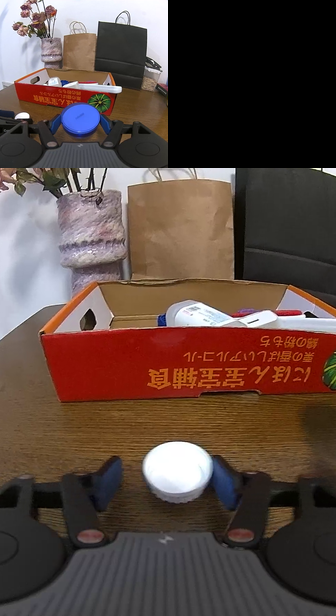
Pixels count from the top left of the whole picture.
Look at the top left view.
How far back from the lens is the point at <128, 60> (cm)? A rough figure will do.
~42 centimetres

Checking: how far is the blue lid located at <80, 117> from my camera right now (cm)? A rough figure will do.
~14 centimetres

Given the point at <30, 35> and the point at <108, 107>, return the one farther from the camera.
the point at <30, 35>

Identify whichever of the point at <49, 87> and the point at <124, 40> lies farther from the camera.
the point at <124, 40>

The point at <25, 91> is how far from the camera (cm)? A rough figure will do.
~27 centimetres

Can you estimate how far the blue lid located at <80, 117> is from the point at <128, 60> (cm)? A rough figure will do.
~40 centimetres

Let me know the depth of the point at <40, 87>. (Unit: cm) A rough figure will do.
~25 centimetres

